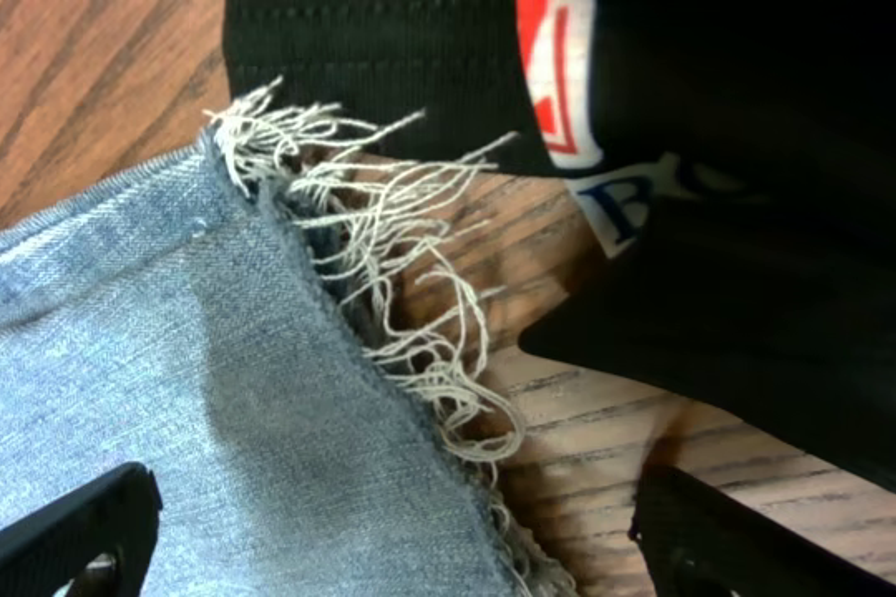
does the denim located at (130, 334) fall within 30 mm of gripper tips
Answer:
Nope
